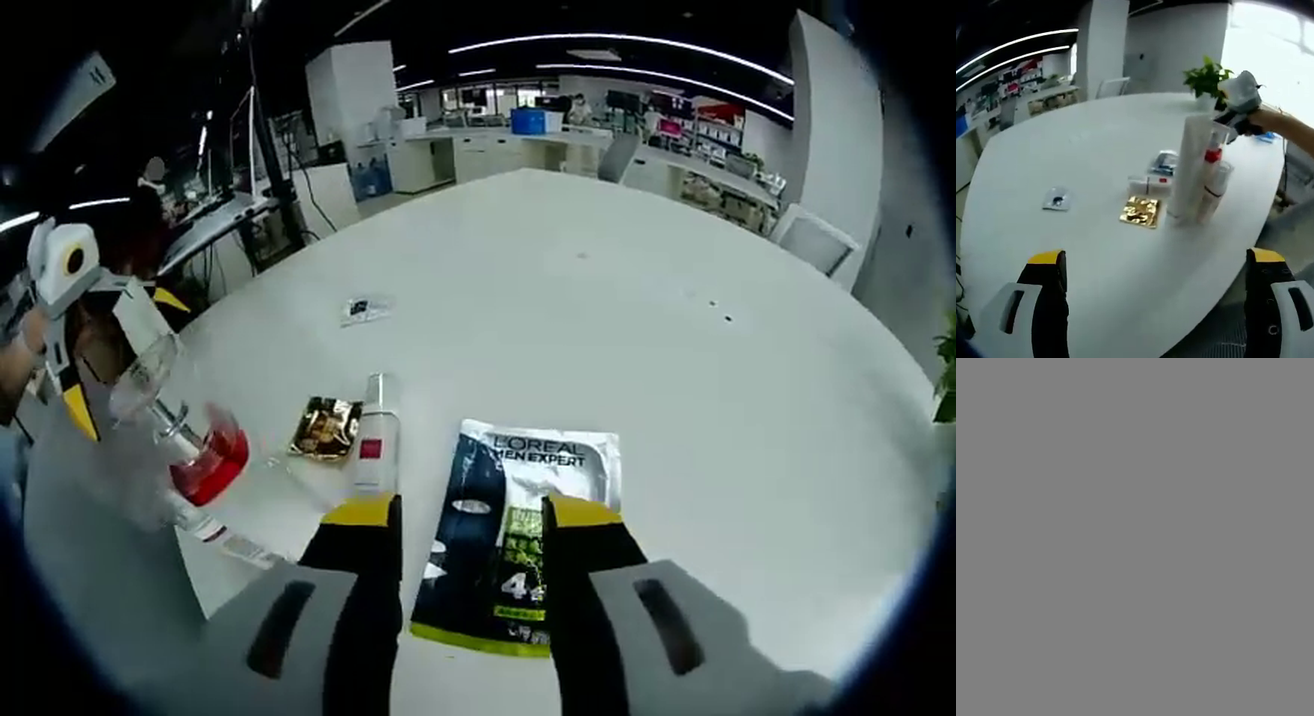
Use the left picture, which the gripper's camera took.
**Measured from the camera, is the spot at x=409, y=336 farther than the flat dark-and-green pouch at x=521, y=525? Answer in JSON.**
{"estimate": true}

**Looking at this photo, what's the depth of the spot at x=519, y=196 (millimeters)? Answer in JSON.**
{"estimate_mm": 649}

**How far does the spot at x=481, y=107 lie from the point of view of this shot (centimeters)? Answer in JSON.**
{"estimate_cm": 411.1}

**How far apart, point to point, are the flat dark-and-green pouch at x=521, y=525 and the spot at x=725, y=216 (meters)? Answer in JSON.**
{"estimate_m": 3.994}

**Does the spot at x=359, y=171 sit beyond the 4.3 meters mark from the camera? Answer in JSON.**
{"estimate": false}

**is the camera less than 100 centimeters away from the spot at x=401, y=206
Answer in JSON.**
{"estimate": true}

